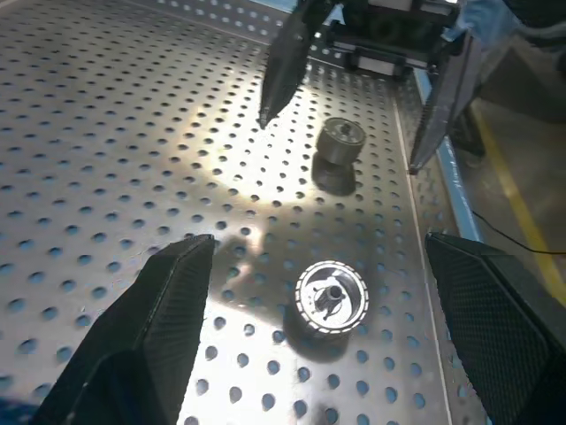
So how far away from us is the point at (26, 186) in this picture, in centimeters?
20.0 cm
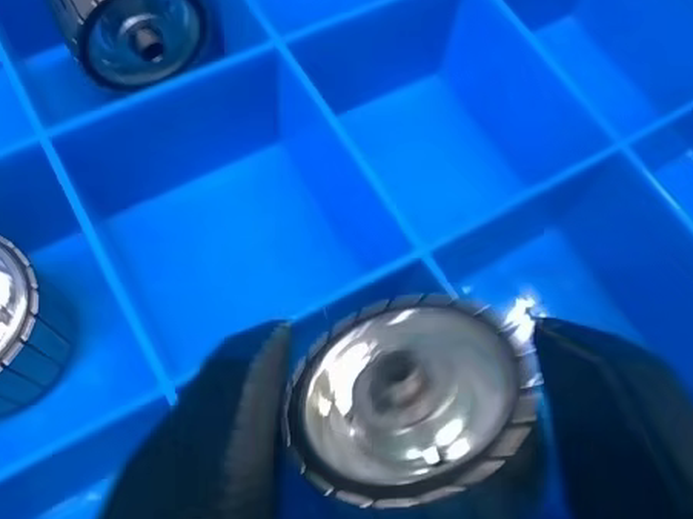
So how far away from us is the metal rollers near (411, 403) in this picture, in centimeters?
9.1 cm
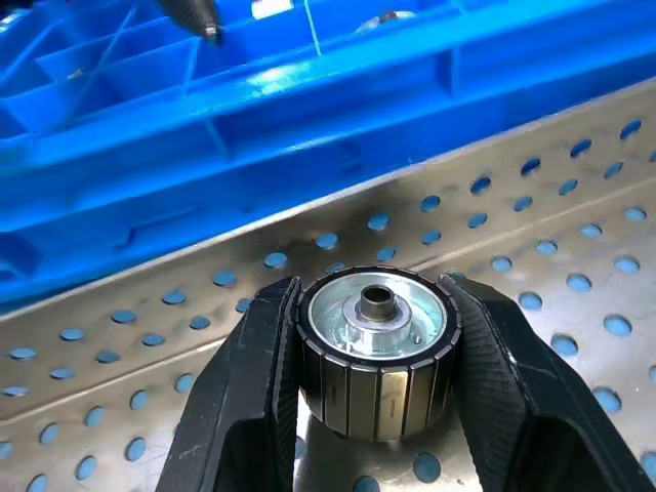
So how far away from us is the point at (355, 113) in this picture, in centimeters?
11.7 cm
